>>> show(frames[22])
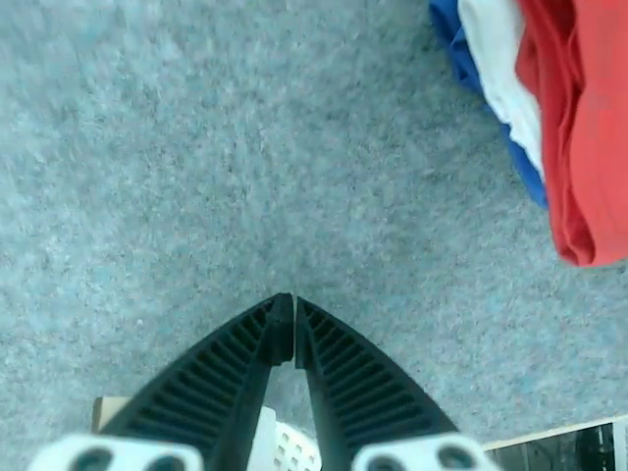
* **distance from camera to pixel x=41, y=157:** 8.7 inches
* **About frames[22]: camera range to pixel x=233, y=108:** 8.5 inches
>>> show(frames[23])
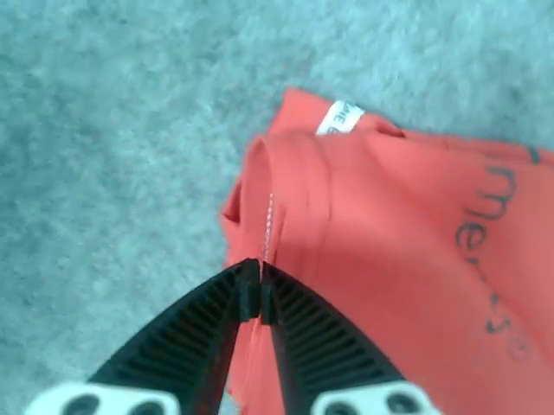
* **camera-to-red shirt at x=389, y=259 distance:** 5.3 inches
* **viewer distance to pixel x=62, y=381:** 6.8 inches
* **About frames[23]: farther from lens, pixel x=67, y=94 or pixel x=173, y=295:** pixel x=173, y=295
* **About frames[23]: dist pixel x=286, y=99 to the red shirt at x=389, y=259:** 2.6 inches
